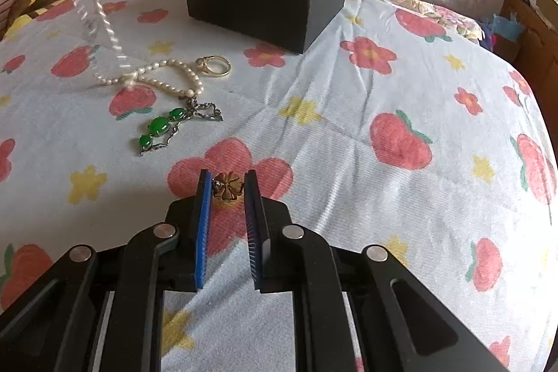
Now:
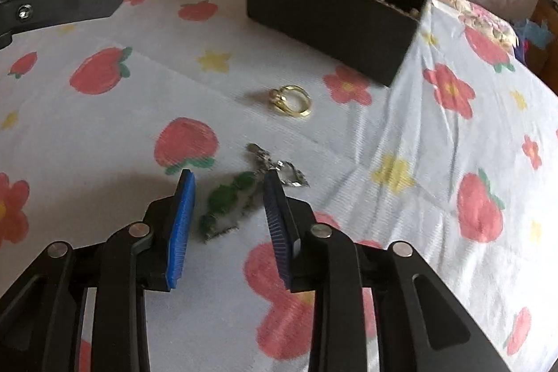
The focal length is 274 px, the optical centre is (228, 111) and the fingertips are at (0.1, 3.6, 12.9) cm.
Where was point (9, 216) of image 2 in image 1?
out of view
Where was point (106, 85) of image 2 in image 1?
[79, 70]
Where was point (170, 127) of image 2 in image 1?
[122, 91]
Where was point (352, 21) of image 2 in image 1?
[263, 4]
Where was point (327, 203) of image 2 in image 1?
[237, 130]
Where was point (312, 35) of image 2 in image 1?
[237, 22]
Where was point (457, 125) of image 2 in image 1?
[371, 78]
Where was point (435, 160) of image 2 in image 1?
[346, 101]
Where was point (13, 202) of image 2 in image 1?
[1, 154]
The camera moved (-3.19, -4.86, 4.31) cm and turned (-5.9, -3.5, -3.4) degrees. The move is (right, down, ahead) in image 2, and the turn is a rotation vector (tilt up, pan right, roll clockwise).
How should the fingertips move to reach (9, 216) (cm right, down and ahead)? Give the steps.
Match in image 1: out of view, so can't triangulate
Depth by eye ≈ 11.6 cm
Right of the camera ≈ -13.1 cm
Down from the camera ≈ 6.3 cm
Offset = (right, down, depth) − fingertips = (-13.1, 6.3, 11.6) − (0.1, 3.6, 12.9) = (-13.2, 2.7, -1.3) cm
Would the fingertips close on that exact spot? no
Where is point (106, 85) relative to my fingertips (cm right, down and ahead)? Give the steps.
Match in image 1: (79, 70)
Lens distortion: too large to triangulate
Depth by eye ≈ 17.7 cm
Right of the camera ≈ -8.5 cm
Down from the camera ≈ -1.8 cm
Offset = (right, down, depth) − fingertips = (-8.5, -1.8, 17.7) − (0.1, 3.6, 12.9) = (-8.6, -5.4, 4.8) cm
Would the fingertips close on that exact spot? no
